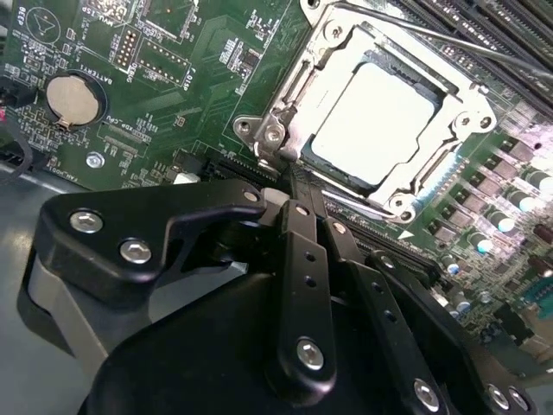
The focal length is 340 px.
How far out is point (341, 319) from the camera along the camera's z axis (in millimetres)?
85

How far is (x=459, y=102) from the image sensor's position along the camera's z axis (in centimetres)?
14.3

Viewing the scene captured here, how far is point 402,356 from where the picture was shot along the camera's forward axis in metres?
0.071

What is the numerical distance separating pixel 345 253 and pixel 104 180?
0.118m

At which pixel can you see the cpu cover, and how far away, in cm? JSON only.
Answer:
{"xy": [471, 121], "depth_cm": 14.7}

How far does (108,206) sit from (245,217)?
4.1 centimetres

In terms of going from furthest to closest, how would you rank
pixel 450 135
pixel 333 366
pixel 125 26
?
pixel 450 135 → pixel 125 26 → pixel 333 366

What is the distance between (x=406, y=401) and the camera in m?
0.061

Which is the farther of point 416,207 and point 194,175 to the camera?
point 416,207

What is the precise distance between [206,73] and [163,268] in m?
0.096

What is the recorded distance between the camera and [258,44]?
0.135 meters

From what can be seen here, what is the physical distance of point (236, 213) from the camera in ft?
0.334

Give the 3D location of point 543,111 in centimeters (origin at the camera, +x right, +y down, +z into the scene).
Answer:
(11.8, -4.2, 15.0)

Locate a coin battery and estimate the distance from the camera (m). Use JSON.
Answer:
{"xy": [73, 97], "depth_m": 0.136}

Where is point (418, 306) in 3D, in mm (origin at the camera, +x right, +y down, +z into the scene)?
(43, 30, 101)

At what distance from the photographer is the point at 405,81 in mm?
140

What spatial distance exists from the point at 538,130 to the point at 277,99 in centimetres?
12.3

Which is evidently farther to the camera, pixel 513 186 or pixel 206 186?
pixel 513 186

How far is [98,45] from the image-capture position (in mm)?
133
